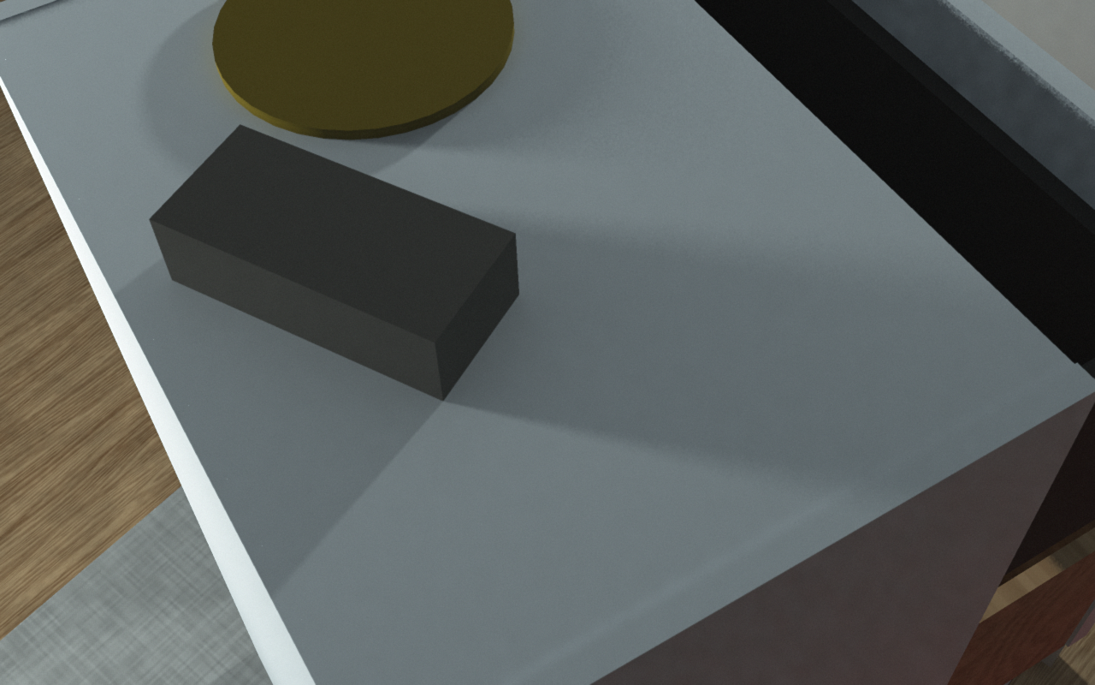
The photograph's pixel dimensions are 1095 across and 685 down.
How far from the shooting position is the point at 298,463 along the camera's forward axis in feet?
1.138

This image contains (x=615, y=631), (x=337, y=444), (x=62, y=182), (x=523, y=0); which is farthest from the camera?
(x=523, y=0)

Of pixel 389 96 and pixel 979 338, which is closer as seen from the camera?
pixel 979 338

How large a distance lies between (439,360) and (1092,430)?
0.222 m

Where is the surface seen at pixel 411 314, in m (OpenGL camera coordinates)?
(-0.035, 0.007, -0.343)

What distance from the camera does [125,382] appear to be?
1931 mm

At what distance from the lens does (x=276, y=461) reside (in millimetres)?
348

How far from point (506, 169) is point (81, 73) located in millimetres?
146

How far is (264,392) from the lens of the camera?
36.1cm

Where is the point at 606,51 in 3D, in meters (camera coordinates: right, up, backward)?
(0.019, 0.094, -0.440)

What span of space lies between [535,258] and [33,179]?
1.987 m

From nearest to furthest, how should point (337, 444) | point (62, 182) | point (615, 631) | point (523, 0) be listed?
1. point (615, 631)
2. point (337, 444)
3. point (62, 182)
4. point (523, 0)

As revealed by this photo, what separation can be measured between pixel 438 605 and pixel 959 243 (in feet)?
0.909

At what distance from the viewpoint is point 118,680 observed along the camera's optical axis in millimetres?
848

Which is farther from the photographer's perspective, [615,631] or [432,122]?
[432,122]

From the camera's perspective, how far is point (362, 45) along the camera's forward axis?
438 mm

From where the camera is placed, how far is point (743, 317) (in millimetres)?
373

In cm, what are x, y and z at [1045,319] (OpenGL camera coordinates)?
(17.7, 0.8, -48.2)

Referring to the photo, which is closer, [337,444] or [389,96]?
[337,444]

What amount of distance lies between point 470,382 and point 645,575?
0.073m

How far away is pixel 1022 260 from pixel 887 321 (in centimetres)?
13.4

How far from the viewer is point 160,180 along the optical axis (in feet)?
1.343

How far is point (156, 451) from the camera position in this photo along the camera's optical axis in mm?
1859
